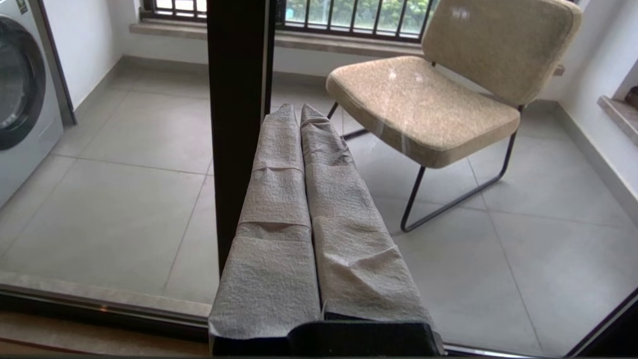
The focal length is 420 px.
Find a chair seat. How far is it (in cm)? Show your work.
Position in the image: (437, 121)
Endpoints: (340, 67), (485, 146)
Size in the image = sqrt((485 - 340)**2 + (146 - 67)**2) = 165 px
True size ~ 60.9 cm
Depth = focal length * true size / size in the image = 420 * 60.9 / 165 = 155.0 cm
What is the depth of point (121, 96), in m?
2.09
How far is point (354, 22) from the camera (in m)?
2.17
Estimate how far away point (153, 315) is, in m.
1.19
